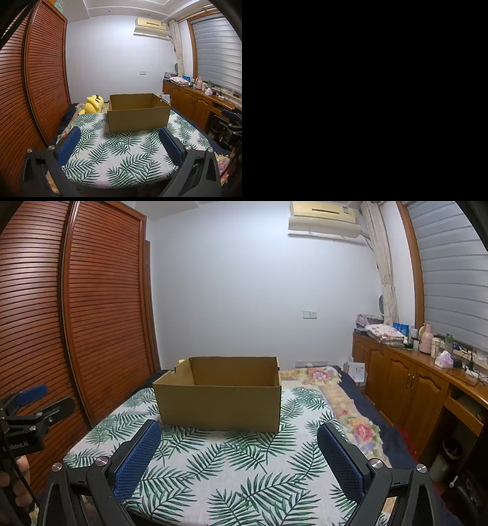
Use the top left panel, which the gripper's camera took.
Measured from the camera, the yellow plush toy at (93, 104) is 108.4 centimeters away.
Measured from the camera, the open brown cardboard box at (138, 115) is 40.4 centimeters away.
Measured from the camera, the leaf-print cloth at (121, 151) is 32.1 centimeters away.
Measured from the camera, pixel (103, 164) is 26.2 centimeters away.
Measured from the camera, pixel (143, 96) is 62.9 centimeters away.
